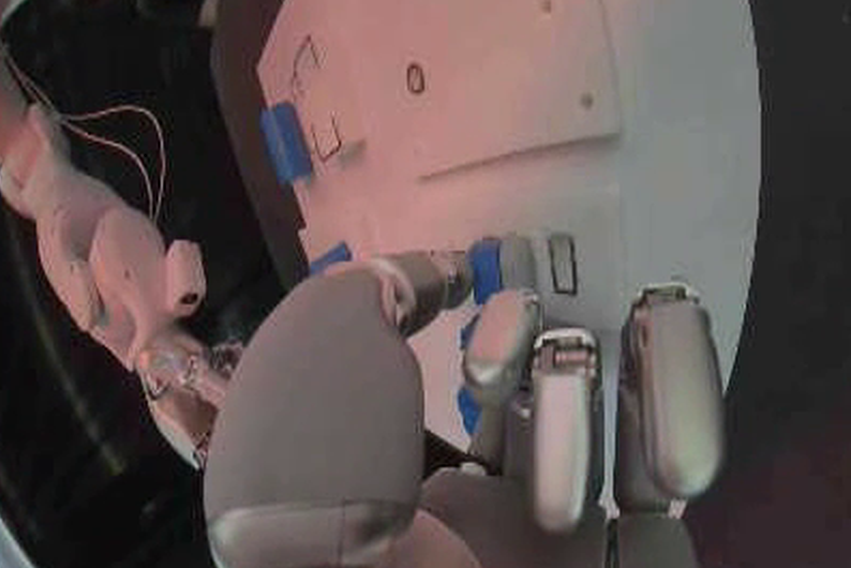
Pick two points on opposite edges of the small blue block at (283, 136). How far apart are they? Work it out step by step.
Physical span ≈ 5.4 cm
Opposite edges: (275, 106), (296, 178)
Span in the image = √((296 − 275)² + (178 − 106)²) = 75 px
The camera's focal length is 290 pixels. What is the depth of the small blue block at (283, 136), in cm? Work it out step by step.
Depth = focal length × physical span ÷ span in the image = 290 × 5.4 ÷ 75 = 20.9 cm
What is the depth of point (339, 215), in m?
0.217
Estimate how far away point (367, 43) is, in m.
0.128
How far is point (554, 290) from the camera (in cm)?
12.8
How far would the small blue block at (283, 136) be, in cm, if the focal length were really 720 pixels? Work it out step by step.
Depth = focal length × physical span ÷ span in the image = 720 × 5.4 ÷ 75 = 51.8 cm
